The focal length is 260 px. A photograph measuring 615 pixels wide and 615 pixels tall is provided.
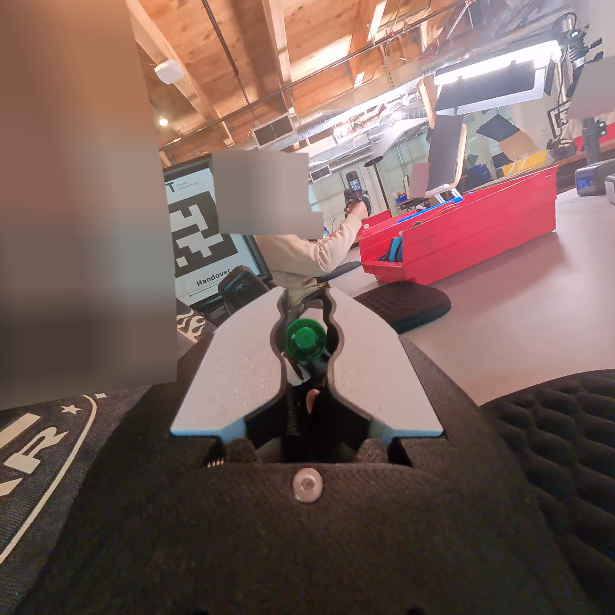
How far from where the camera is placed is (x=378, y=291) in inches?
17.78

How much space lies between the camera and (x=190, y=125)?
4.104 metres

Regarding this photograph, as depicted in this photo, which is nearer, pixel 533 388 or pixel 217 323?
pixel 533 388

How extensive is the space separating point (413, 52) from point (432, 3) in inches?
22.41

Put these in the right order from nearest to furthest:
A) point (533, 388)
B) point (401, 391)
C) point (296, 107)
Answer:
point (401, 391) < point (533, 388) < point (296, 107)

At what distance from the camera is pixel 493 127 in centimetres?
228.4

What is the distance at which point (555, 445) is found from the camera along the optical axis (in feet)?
0.389

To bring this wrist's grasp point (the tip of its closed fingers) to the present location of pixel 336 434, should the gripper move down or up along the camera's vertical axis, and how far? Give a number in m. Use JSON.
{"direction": "down", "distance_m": 0.046}

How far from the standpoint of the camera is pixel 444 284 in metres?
0.414

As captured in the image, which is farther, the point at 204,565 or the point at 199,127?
the point at 199,127

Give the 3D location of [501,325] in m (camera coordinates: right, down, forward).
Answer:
(0.190, 0.018, 0.253)

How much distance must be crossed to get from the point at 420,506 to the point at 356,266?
1004 millimetres

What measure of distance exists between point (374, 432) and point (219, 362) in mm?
50

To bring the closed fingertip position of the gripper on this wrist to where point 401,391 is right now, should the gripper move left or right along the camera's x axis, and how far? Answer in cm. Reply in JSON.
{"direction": "right", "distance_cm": 2.7}

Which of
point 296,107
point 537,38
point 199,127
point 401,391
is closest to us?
point 401,391

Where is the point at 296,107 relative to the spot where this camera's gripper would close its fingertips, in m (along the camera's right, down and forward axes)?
(-0.199, -3.493, 4.364)

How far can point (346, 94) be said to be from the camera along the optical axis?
164.74 inches

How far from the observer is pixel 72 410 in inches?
6.63

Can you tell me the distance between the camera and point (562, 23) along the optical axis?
374.4 centimetres

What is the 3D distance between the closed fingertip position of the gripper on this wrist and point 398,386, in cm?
8.1

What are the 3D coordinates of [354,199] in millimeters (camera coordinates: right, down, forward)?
(203, -468, 1117)

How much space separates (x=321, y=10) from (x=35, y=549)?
493.3 cm

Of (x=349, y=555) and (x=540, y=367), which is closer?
(x=349, y=555)

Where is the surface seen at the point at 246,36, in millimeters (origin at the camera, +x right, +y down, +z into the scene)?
(-728, -3255, 3094)

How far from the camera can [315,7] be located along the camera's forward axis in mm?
3159

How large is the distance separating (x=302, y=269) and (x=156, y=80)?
3.874m

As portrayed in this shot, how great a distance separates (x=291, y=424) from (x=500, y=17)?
6.126 meters
